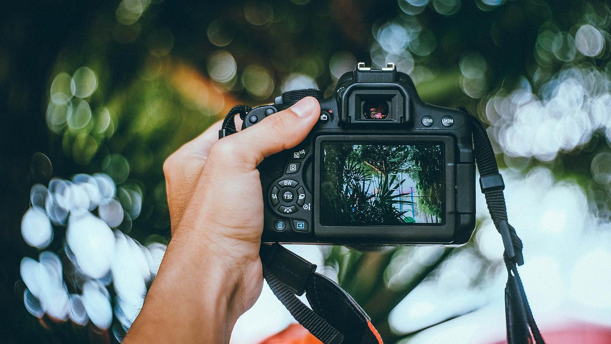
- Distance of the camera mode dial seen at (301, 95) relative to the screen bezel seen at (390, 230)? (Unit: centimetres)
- 8.3 cm
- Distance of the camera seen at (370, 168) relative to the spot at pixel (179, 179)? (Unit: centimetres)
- 12.3 cm
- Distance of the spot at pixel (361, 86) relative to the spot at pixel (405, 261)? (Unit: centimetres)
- 15.4 cm
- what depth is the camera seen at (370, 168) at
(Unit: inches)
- 9.6 in
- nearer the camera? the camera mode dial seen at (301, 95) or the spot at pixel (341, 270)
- the camera mode dial seen at (301, 95)
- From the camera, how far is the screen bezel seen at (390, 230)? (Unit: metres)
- 0.244 m
